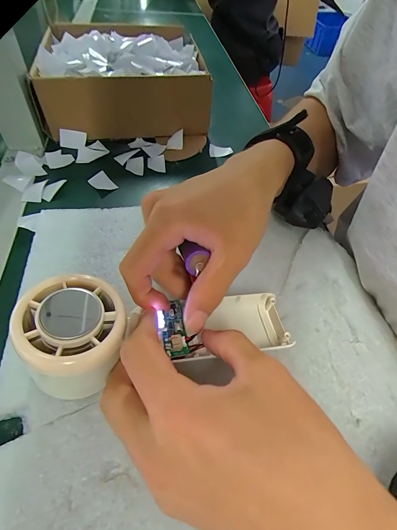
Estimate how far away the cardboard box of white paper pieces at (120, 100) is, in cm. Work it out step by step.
Edges: (30, 82), (212, 82)
Physical span ≈ 24.4 cm
Span in the image = 212 − 30 = 182 px
Focal length ≈ 300 px
Distance = focal length × physical span / span in the image = 300 × 24.4 / 182 = 40.2 cm
